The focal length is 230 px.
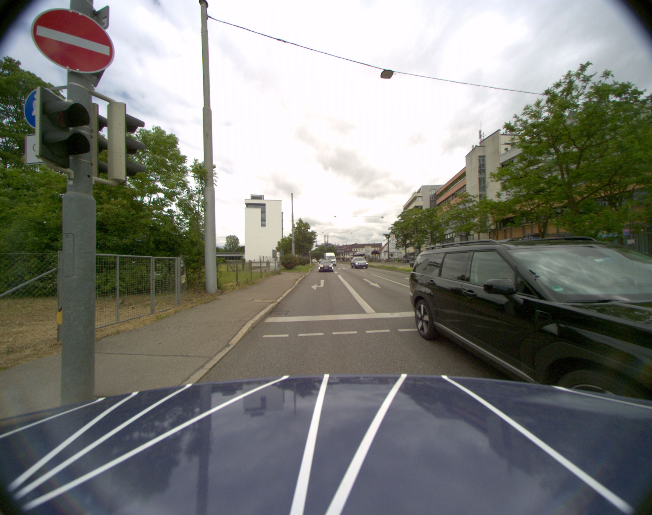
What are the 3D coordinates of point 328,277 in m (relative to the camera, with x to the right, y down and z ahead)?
(0.08, 1.49, 19.05)

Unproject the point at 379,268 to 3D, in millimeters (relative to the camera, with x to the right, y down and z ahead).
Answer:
(6936, 1131, 30588)

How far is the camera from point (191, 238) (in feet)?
27.9

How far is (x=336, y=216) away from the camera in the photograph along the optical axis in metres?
45.2

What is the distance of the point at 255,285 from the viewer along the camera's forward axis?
13.3 metres

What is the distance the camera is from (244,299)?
9.14 metres

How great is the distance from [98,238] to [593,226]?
15497 mm

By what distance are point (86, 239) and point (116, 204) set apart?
5.04 ft

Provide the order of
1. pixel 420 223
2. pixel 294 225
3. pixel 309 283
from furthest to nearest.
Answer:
pixel 420 223 → pixel 294 225 → pixel 309 283

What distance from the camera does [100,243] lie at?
24.1ft

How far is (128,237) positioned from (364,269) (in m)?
24.6

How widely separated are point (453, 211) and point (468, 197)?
11.4 ft

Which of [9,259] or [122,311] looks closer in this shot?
[122,311]

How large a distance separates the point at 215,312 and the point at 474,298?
261 inches

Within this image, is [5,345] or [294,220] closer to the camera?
[5,345]

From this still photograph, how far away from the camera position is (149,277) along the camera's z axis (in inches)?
232

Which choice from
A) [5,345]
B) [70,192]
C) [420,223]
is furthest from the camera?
[420,223]

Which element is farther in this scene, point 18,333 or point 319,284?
point 319,284

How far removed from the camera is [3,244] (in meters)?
6.47

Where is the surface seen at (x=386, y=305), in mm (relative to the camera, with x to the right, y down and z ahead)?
(2067, 1591, 7974)

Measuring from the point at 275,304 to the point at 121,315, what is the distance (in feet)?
14.4

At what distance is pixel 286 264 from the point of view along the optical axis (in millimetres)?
27387

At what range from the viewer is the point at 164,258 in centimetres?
848
